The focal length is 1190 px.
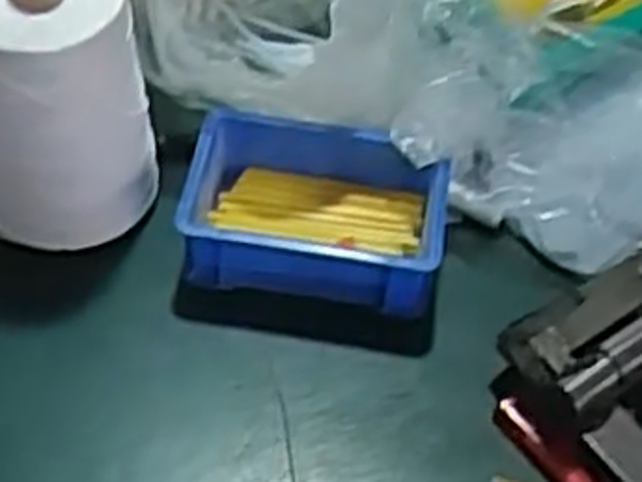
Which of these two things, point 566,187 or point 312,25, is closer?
point 566,187

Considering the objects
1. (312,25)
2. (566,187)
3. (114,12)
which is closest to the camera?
(114,12)

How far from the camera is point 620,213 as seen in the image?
2.243 ft

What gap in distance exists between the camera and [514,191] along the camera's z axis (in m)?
0.671

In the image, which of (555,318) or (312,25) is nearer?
(555,318)

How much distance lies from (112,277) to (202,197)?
69 mm

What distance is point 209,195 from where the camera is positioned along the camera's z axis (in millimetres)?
684

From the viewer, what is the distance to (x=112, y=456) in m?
0.634

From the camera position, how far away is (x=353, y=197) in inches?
27.51

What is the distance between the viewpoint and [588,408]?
59.9cm

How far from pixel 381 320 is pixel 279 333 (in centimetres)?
5.8

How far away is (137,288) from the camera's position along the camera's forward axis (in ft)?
2.217

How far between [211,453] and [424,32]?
0.273 metres

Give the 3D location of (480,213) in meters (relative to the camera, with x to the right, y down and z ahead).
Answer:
(0.094, -0.016, 0.700)

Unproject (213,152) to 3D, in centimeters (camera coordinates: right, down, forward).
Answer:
(-6.2, -5.1, 68.1)

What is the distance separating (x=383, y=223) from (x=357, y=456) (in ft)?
0.454

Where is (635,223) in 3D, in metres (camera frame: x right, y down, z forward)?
(0.180, -0.010, 0.680)

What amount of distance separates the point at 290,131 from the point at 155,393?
16.8 cm

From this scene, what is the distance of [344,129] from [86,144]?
0.149 meters

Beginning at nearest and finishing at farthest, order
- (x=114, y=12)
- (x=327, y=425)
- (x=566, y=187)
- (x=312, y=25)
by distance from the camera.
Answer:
(x=114, y=12), (x=327, y=425), (x=566, y=187), (x=312, y=25)

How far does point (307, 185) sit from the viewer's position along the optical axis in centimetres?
70.7

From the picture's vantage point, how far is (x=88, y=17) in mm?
572

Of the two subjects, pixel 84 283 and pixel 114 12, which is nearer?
pixel 114 12
